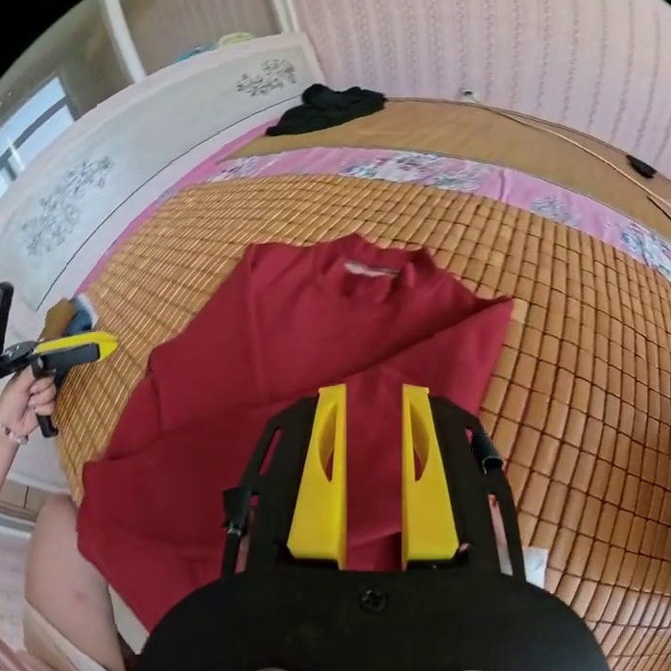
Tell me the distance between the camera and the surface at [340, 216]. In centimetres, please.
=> roughly 46.3 cm
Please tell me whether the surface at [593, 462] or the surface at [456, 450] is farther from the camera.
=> the surface at [593, 462]
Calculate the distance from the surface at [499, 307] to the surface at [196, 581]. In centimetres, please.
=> roughly 45.7 cm
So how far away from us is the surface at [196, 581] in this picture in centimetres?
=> roughly 18.8 cm
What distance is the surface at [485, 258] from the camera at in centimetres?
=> roughly 32.9 cm
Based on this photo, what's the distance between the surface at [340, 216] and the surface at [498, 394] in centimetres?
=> roughly 38.7 cm
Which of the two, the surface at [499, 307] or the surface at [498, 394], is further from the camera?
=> the surface at [499, 307]
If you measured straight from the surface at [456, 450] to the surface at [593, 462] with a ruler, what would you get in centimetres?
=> roughly 23.7 cm
